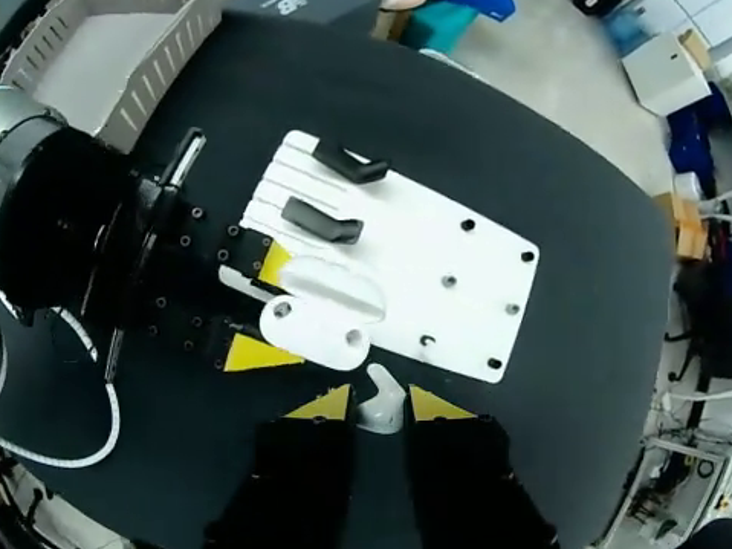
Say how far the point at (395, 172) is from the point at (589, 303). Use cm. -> 30.0 centimetres
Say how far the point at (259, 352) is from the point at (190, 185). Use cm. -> 22.2 centimetres
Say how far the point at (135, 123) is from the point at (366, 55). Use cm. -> 27.3 centimetres
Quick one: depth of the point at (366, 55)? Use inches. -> 12.6 inches
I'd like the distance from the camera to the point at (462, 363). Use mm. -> 303 millimetres
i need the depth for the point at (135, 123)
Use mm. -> 247 millimetres
